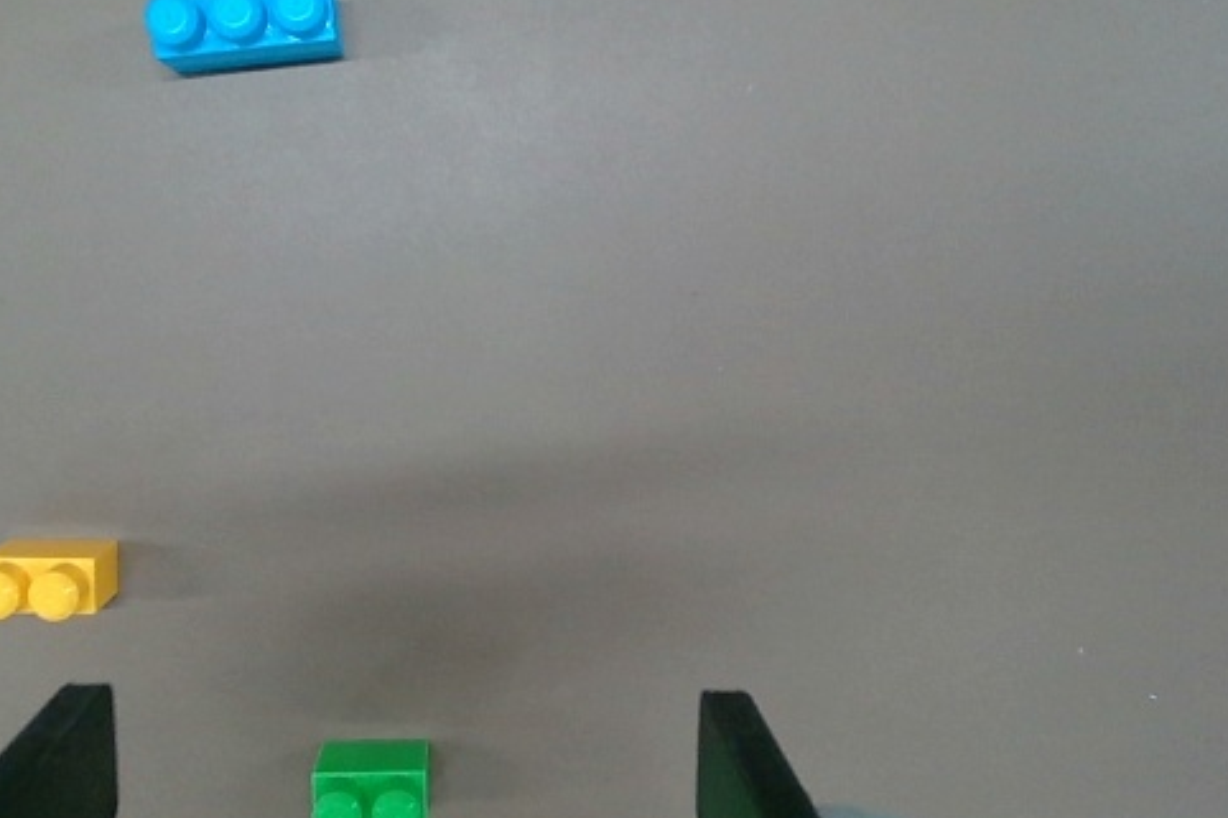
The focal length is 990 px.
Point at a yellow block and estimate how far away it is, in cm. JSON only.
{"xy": [47, 584], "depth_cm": 51.0}
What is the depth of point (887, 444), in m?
0.568
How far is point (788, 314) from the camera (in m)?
0.561
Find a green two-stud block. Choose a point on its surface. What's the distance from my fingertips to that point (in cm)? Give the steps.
Where the fingertips would meet: pixel (412, 710), depth ≈ 16.4 cm
Green two-stud block: pixel (375, 788), depth ≈ 53.1 cm
Forward = object depth − fingertip depth = 53.1 − 16.4 = 36.7 cm
Right of the fingertips ≈ -4.3 cm
Down from the fingertips ≈ 18.2 cm
Straight-line distance = √(forward² + right² + down²) = √(36.7² + (-4.3)² + 18.2²) = 41.2 cm
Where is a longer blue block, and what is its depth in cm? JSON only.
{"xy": [245, 24], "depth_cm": 49.2}
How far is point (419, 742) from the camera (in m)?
0.572
